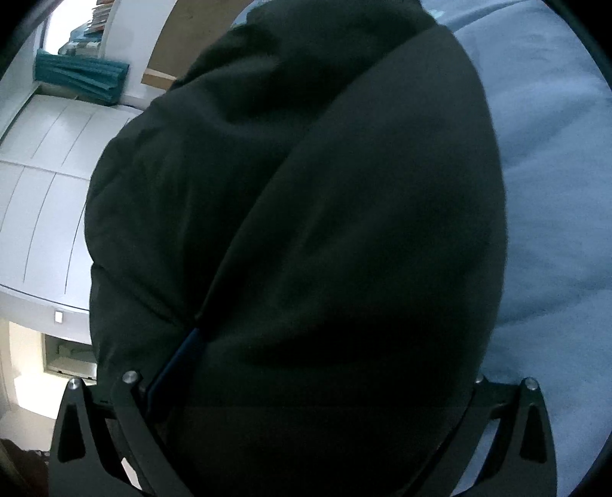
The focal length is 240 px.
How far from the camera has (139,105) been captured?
3.683ft
